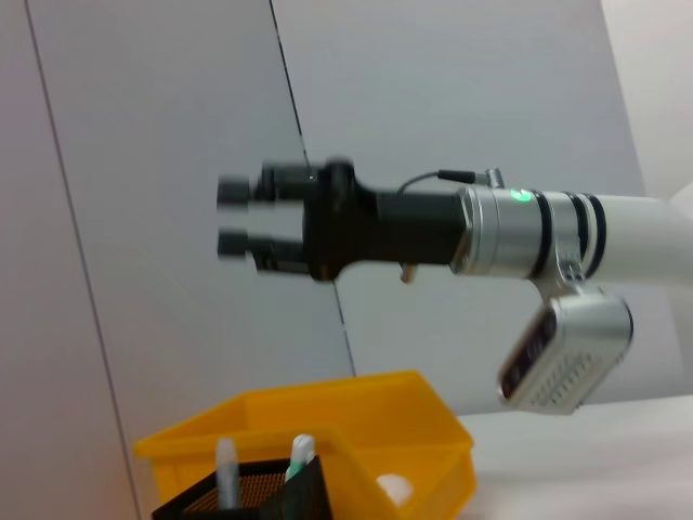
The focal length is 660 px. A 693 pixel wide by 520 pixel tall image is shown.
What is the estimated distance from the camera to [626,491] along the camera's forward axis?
1.680 feet

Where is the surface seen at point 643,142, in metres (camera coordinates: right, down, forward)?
(0.730, -0.289, 1.596)

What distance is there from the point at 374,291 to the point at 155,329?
355mm

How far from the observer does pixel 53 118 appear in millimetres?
570

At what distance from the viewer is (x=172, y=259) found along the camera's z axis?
25.72 inches

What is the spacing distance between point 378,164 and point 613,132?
0.942ft

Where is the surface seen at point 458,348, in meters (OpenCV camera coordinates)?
(0.154, 0.110, 0.852)

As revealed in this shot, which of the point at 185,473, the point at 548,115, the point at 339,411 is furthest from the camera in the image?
the point at 548,115

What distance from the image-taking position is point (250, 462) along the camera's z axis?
1.384ft

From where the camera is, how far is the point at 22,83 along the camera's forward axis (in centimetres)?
54.9

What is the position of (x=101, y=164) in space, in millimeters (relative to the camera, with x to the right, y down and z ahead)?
(-215, -90, 602)

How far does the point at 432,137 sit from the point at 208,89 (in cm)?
28.6

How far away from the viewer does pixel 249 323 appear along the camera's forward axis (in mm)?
735

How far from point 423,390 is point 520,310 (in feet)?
1.075

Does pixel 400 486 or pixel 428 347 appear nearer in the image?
pixel 400 486

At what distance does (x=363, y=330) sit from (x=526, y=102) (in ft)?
1.184

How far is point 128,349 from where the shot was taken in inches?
22.92

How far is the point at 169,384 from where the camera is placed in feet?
2.015

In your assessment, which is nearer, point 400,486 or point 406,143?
point 400,486

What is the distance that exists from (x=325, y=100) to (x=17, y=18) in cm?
42.7

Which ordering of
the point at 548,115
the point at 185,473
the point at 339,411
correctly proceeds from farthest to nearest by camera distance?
the point at 548,115
the point at 339,411
the point at 185,473

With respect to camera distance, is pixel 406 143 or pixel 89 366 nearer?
pixel 89 366

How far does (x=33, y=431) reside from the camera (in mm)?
491
